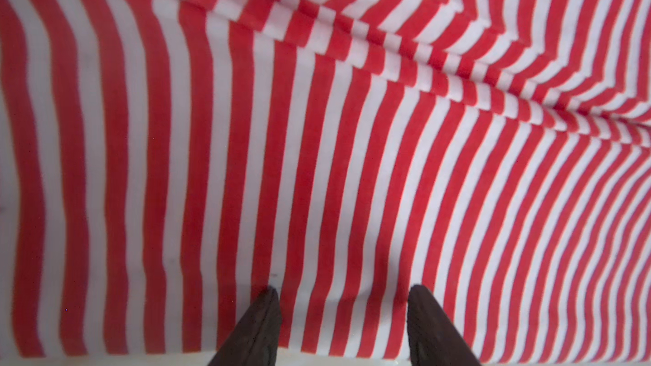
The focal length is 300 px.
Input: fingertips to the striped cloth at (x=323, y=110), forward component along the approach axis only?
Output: 15 mm.
